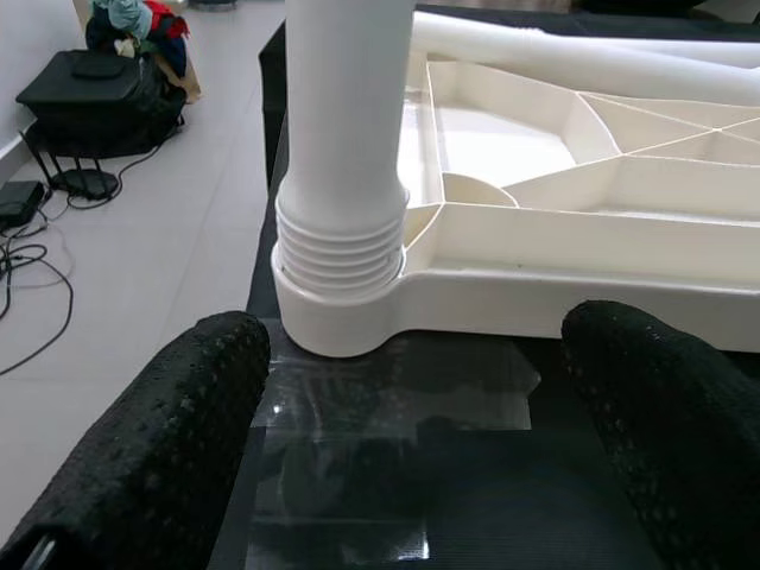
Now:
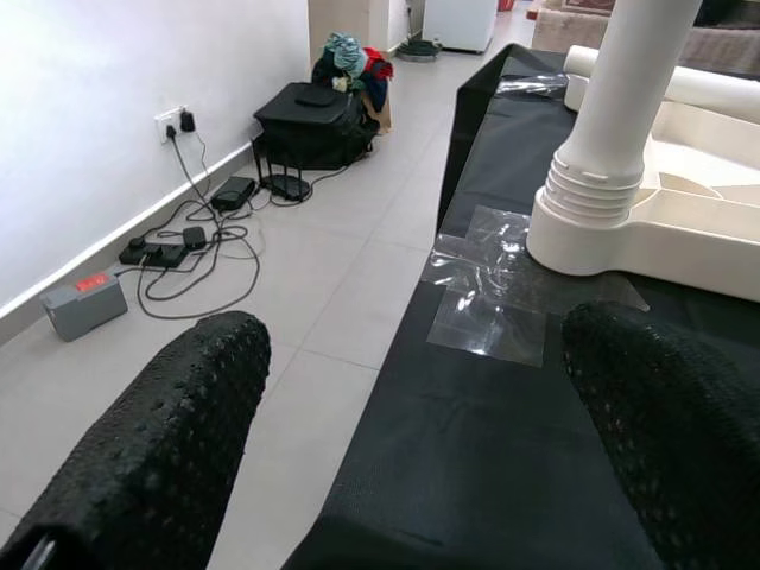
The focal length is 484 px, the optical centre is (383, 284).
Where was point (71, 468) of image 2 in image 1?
on the gripper
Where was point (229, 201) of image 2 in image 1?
[11, 215]
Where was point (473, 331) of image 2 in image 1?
hidden
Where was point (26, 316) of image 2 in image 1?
out of view
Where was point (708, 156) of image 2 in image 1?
[503, 120]
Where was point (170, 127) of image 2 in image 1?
out of view
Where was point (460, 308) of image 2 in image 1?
hidden
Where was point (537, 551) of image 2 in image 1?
out of view
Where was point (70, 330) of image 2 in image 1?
out of view
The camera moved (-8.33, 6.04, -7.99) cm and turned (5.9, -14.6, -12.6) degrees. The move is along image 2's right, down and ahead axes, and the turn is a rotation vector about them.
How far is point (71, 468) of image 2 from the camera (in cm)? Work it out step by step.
In image 1: it moves with the camera, so can't triangulate
Depth ≈ 5.8 cm
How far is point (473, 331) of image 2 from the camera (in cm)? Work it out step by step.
In image 1: hidden, so can't triangulate
Depth ≈ 24.8 cm
